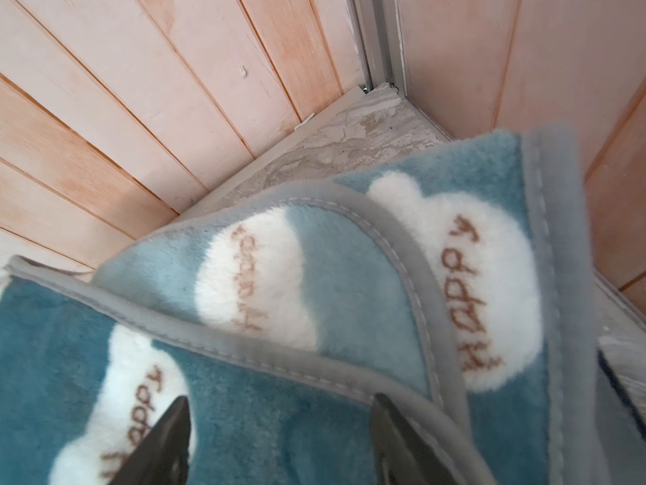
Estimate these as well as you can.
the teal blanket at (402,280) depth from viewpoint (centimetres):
10.3
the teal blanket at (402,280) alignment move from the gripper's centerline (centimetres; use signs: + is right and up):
[3.8, 2.9]
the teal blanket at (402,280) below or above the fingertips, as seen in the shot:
above
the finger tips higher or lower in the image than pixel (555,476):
higher
